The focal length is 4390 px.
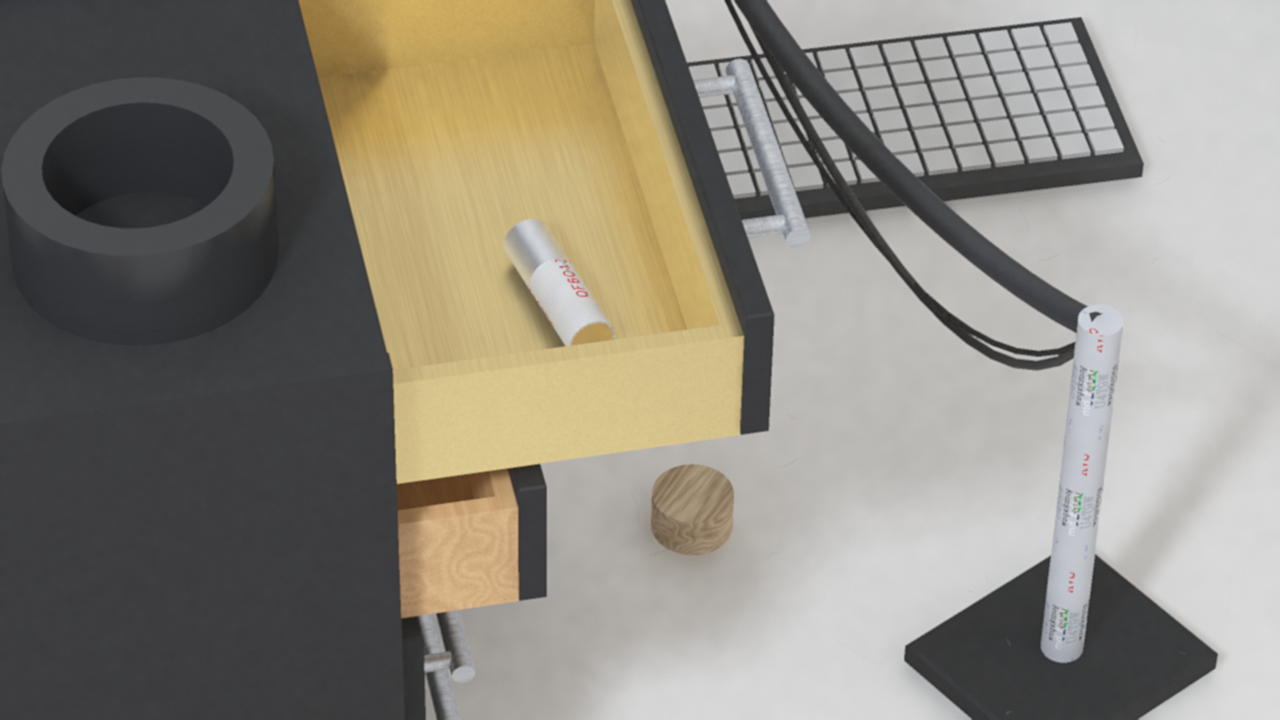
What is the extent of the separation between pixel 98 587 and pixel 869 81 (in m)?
0.819

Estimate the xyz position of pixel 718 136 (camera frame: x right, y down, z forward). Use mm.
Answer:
(44, -124, 2437)

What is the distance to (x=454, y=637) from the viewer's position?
2006mm

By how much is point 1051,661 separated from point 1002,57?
0.461m

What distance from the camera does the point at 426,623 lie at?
212.2 cm

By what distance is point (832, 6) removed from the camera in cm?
254.8

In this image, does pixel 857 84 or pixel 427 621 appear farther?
pixel 857 84

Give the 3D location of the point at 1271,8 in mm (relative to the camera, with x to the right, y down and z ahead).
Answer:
(367, -204, 2553)

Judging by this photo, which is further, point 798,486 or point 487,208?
point 798,486

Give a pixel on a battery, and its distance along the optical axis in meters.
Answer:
(556,284), 1.849 meters

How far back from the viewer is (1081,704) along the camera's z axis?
7.015ft

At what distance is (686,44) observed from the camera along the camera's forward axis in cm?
252.1

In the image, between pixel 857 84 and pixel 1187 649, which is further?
pixel 857 84

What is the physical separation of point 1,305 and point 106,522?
0.096 meters

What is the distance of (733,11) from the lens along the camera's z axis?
7.037ft

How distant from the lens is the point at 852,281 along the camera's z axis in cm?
237.8

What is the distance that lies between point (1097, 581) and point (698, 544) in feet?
0.662

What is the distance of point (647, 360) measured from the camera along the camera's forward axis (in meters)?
1.777
